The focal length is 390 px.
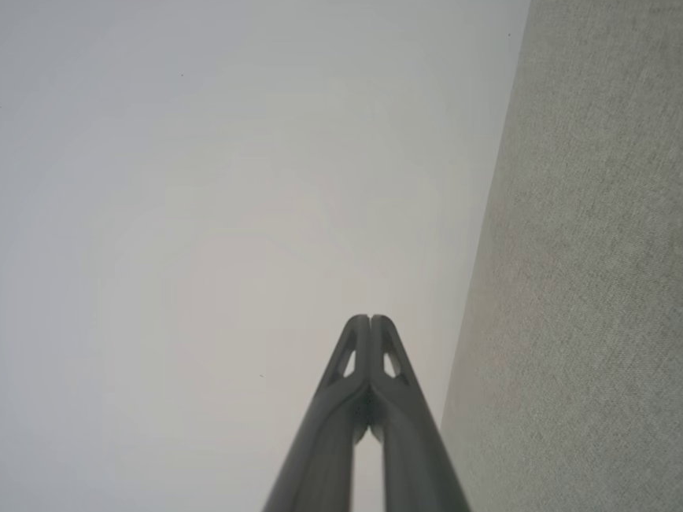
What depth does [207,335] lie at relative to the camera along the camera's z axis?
71.2 centimetres

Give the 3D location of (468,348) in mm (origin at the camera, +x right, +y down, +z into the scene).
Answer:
(139, 101, 418)

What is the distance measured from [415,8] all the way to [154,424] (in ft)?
2.871

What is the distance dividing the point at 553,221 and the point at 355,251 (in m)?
0.406

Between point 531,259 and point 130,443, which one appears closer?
point 531,259

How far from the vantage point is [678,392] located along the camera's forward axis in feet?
0.459

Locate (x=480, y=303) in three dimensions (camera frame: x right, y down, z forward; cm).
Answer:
(13.8, 4.7, 38.1)

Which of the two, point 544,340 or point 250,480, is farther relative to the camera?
point 250,480

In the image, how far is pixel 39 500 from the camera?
3.081 feet

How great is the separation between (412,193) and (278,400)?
1.600ft

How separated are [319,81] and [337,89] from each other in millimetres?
26

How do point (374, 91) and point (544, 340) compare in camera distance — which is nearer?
point (544, 340)

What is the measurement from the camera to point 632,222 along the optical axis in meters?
0.165

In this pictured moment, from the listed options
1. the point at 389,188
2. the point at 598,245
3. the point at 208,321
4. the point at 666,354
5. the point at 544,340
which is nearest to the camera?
the point at 666,354

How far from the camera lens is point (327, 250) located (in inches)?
24.62

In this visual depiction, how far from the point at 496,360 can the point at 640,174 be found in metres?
0.203

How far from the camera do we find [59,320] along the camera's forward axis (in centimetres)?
70.8

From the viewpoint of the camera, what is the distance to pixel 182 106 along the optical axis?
538 mm

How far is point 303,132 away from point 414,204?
0.190 m

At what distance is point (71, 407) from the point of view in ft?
2.644

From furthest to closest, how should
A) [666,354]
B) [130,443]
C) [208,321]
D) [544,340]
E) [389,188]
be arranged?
[130,443] > [208,321] > [389,188] > [544,340] > [666,354]

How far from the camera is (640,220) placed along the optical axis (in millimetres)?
160

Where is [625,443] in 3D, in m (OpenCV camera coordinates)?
(0.130, 0.086, 0.168)
